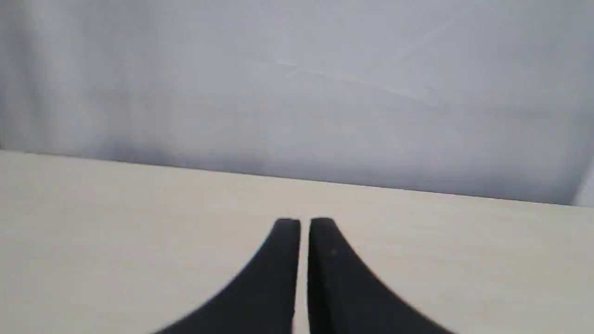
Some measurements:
Compare the depth of the surface at (527, 238) and the surface at (397, 84). Which is farther?
The surface at (397, 84)

Determine whether the surface at (456, 166) or the surface at (237, 283) is closer to the camera.
The surface at (237, 283)

Is the surface at (507, 168) at less than 100 centimeters from the camera?
Yes

What is the depth value of the surface at (306, 100)? Answer in cm.
66.0 centimeters

Could you work out the distance between the surface at (527, 238) and the surface at (456, 166)? Answer in cm.
15.5 centimeters

